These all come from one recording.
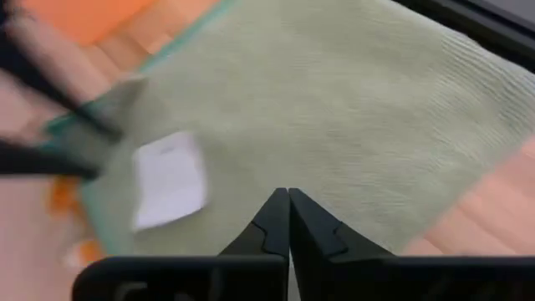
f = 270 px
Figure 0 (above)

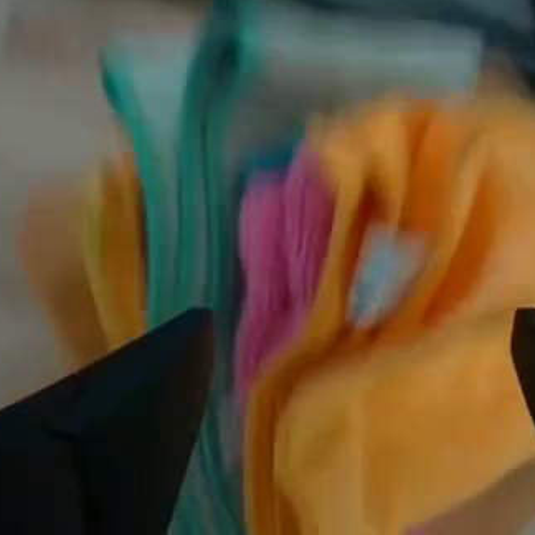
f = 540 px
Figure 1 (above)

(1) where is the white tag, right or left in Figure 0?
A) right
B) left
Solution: B
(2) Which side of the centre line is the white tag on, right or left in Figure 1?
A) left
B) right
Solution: B
